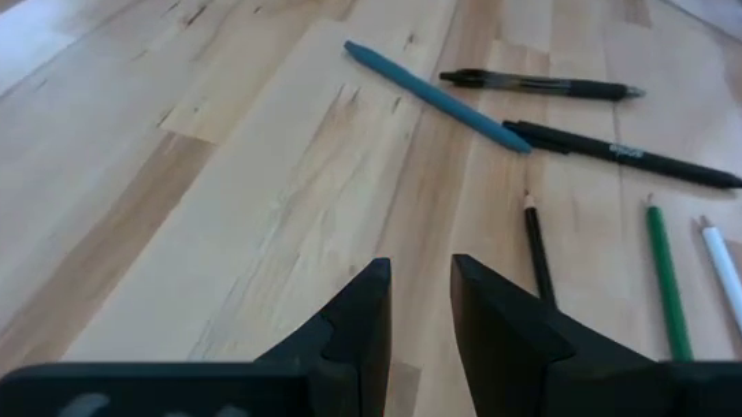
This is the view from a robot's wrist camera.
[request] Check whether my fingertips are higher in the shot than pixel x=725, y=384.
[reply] Yes.
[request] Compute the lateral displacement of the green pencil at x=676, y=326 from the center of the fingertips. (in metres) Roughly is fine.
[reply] Right: 0.12 m.
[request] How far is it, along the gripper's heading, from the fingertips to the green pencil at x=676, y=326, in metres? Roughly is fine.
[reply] 0.07 m.
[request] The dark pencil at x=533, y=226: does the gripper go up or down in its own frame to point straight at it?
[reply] Down.
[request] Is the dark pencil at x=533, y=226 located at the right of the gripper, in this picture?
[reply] Yes.
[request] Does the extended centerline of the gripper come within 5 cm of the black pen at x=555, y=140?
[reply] No.
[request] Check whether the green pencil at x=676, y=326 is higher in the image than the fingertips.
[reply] No.
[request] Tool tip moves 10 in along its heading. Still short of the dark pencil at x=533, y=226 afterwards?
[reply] No.
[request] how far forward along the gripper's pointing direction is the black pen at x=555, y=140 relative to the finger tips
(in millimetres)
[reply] 164 mm.
